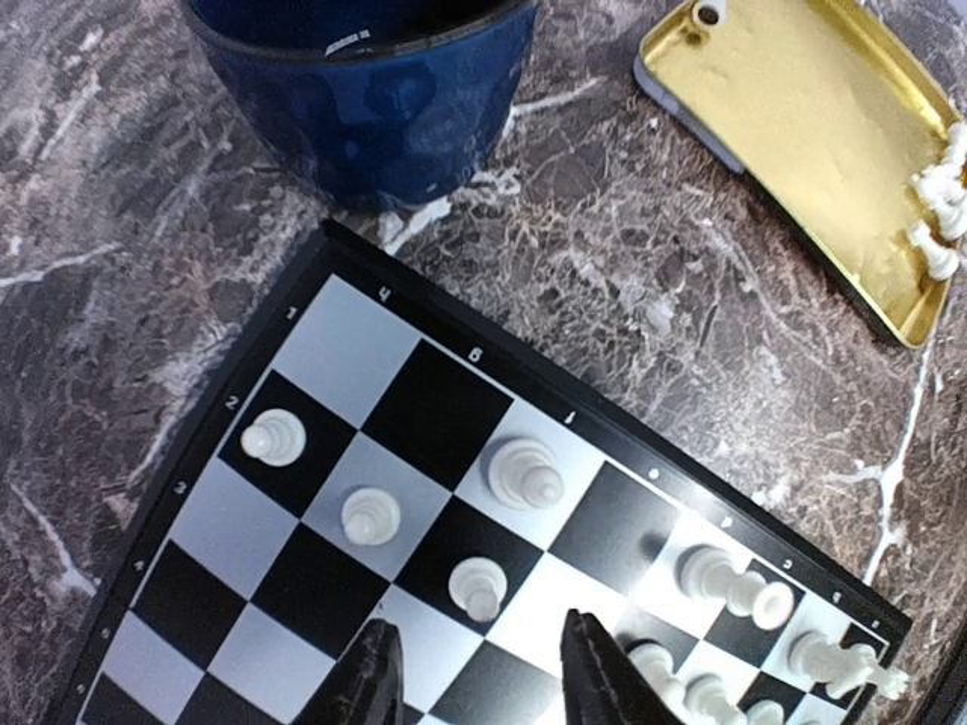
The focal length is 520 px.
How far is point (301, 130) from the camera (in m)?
0.110
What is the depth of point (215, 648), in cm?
13.1
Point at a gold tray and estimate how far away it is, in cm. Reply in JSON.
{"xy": [810, 94], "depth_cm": 18.5}
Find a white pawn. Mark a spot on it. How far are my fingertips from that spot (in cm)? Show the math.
Where the fingertips would meet: pixel (483, 639), depth ≈ 9.2 cm
White pawn: pixel (274, 438), depth ≈ 13.2 cm
Forward = object depth - fingertip depth = 13.2 - 9.2 = 4.0 cm
Right of the fingertips ≈ -5.5 cm
Down from the fingertips ≈ -3.4 cm
Straight-line distance = sqrt(forward^2 + right^2 + down^2) = sqrt(4.0^2 + (-5.5)^2 + (-3.4)^2) = 7.6 cm
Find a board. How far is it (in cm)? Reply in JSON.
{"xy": [239, 589], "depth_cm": 13.4}
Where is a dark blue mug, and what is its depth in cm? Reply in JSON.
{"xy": [381, 98], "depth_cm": 9.7}
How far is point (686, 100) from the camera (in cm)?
17.9
